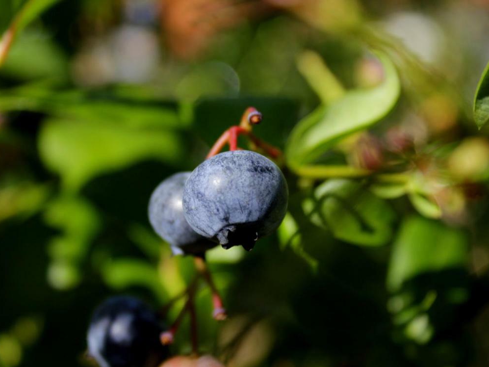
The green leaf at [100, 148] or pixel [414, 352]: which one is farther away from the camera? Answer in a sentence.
Of the green leaf at [100, 148] and pixel [414, 352], the one farther from the camera is the green leaf at [100, 148].
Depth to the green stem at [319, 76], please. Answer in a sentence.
The estimated depth of the green stem at [319, 76] from the camera is 15.8 cm.
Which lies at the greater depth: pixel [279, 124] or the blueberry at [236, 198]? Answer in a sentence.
Given pixel [279, 124] and the blueberry at [236, 198], the farther one from the lens is pixel [279, 124].
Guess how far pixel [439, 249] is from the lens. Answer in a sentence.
From where the picture was taken, pixel [439, 249] is about 13.2 cm away.
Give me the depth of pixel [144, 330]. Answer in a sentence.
The depth of pixel [144, 330] is 12.5 cm.
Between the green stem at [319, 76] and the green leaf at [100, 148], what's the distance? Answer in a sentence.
In the real scene, the green stem at [319, 76] and the green leaf at [100, 148] are separated by 4.0 cm, point to point.
